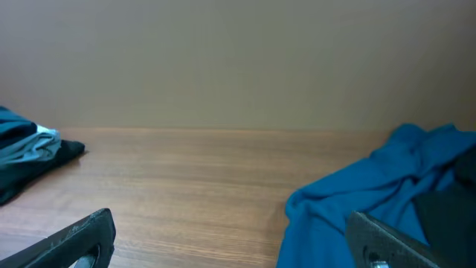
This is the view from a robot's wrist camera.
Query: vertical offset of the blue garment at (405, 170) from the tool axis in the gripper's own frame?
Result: Down: 14.4 cm
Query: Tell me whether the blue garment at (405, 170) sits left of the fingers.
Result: No
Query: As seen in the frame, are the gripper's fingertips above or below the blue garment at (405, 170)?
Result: Below
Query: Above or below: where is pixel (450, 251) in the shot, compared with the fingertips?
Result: Below
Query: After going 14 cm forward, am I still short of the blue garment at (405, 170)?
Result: Yes
